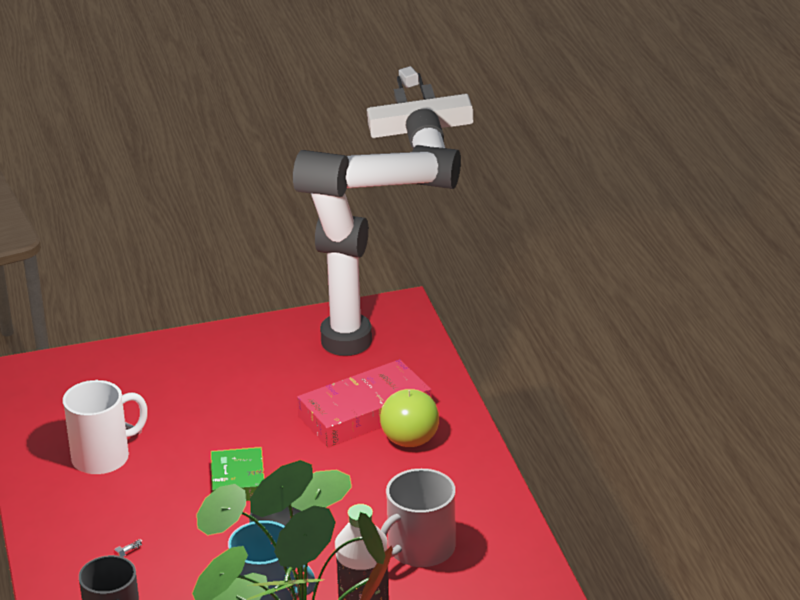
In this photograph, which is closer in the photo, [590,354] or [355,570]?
[355,570]

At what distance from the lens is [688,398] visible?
4.46 m

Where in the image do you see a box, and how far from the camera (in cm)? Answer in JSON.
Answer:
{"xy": [238, 469], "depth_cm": 282.0}

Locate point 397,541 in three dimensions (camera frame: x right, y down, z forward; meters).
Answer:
(-0.003, 0.319, 2.674)

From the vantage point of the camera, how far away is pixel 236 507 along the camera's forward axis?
2234mm

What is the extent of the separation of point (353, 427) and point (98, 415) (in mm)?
366

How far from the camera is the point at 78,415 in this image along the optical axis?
110.51 inches

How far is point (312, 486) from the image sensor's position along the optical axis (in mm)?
2305

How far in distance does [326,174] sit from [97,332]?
200.1cm

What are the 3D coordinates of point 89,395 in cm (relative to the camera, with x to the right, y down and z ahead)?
(-44.1, 13.6, 287.9)

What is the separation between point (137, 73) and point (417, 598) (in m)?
3.45

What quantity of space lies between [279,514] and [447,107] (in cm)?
74.7

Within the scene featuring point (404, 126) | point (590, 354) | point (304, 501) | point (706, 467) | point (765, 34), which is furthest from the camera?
point (765, 34)

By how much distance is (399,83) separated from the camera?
10.589 ft

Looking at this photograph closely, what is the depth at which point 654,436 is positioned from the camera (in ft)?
14.28

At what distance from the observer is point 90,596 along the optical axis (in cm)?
252.2

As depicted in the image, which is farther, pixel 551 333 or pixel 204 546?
pixel 551 333

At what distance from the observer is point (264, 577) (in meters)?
2.40
